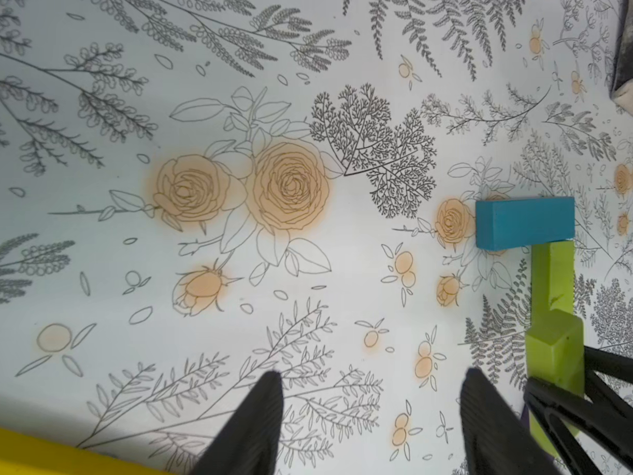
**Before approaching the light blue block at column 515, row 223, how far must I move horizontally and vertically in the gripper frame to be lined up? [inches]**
Go 3.8 inches to the right and 1.3 inches down.

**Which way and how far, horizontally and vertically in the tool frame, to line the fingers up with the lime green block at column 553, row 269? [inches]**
To center the lime green block at column 553, row 269 on the tool axis, the gripper moves 5.2 inches to the right and 2.8 inches down.

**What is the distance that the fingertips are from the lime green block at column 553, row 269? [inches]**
Approximately 7.9 inches.

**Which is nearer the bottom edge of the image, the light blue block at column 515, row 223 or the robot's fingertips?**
The robot's fingertips are nearer the bottom of the image than the light blue block at column 515, row 223.

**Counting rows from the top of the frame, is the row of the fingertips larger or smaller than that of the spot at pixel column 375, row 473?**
The row number is smaller for the fingertips.

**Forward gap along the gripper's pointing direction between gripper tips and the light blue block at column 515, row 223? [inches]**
The light blue block at column 515, row 223 is 5.1 inches ahead.

